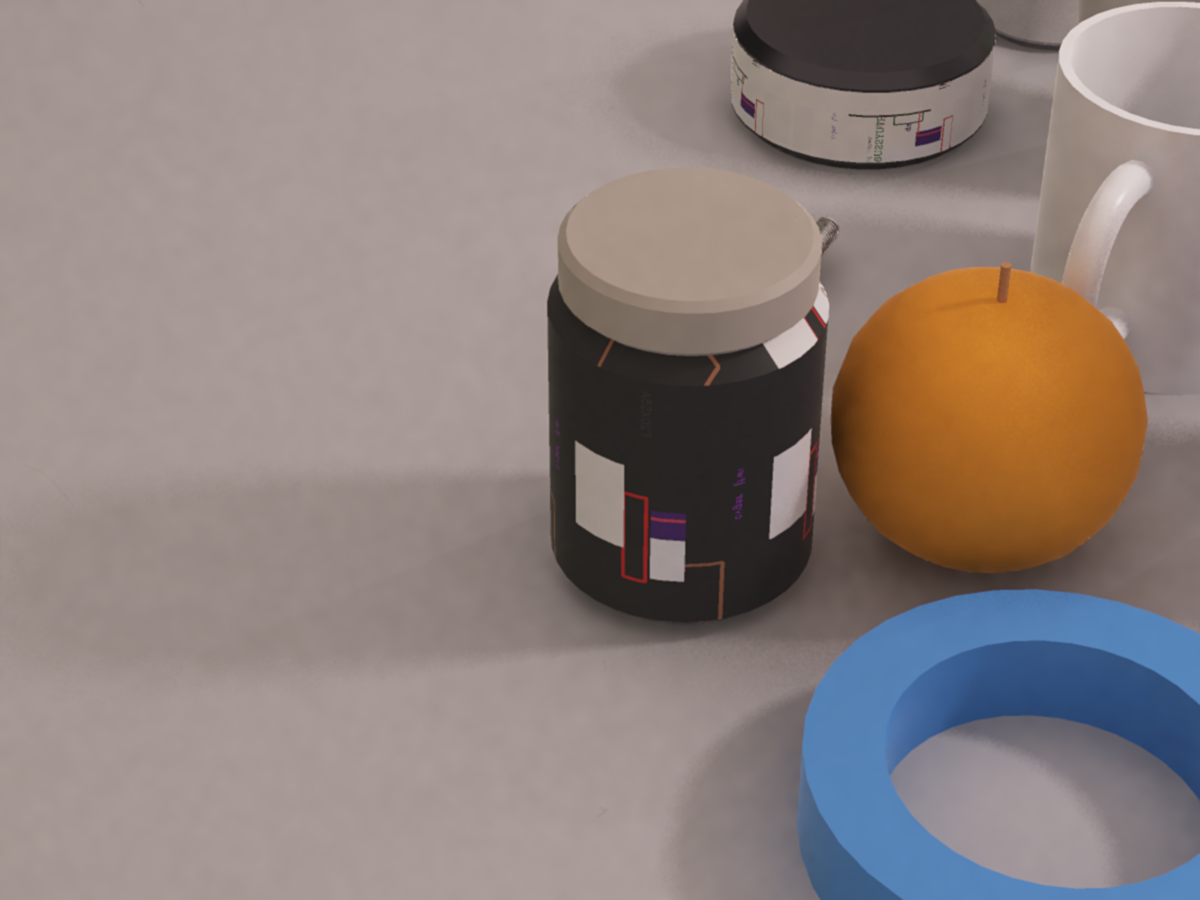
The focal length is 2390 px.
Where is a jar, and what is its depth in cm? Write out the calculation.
Pixel: (685, 393)
Edge pixels: (688, 167), (688, 623)
Size in pixels = 623 − 167 = 456 px
Real size ≈ 11.1 cm
Distance = focal length × real size / size in pixels = 2390 × 11.1 / 456 = 58.2 cm
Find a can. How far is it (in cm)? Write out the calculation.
Pixel: (862, 77)
Edge pixels: (731, 84), (990, 84)
Size in pixels = 990 − 731 = 259 px
Real size ≈ 8.3 cm
Distance = focal length × real size / size in pixels = 2390 × 8.3 / 259 = 76.6 cm
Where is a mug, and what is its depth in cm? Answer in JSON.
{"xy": [1130, 183], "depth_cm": 62.1}
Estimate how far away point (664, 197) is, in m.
0.568
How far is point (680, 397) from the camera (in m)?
0.544
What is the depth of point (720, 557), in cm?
57.5
